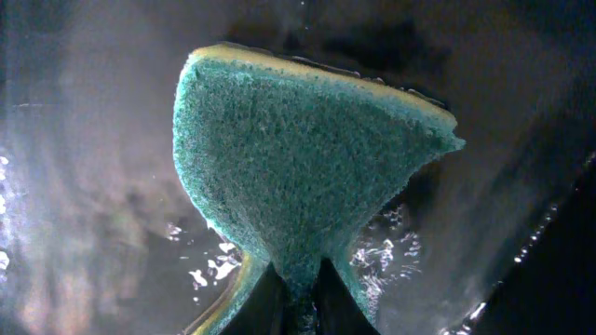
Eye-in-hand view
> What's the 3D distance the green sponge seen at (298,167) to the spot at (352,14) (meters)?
0.042 meters
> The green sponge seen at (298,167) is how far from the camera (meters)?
0.077 meters
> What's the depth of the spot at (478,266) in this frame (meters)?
0.104 meters
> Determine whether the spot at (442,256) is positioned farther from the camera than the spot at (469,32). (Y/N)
Y
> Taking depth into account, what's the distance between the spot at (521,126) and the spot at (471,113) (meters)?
0.015 meters
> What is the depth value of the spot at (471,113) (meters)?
0.084 meters
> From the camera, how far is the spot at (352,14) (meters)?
0.078 meters
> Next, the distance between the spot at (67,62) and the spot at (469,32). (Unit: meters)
0.114 meters
